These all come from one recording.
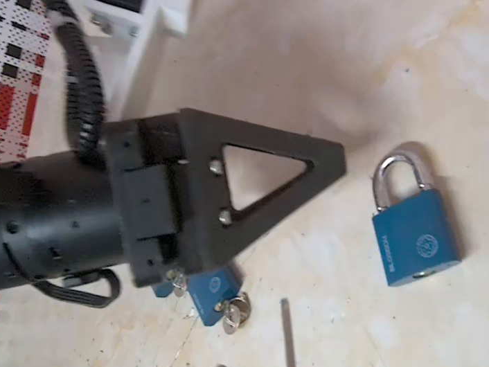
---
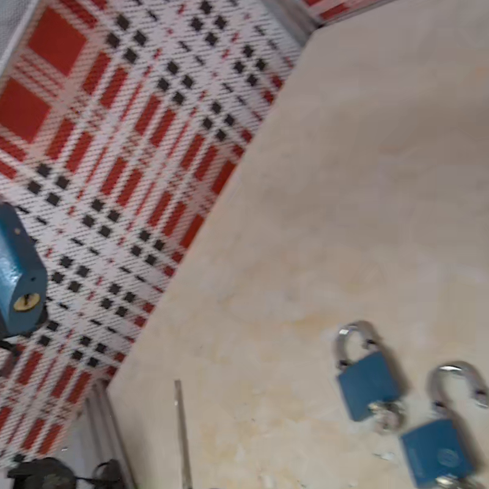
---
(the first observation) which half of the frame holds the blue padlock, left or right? right
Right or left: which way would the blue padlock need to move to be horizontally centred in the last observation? left
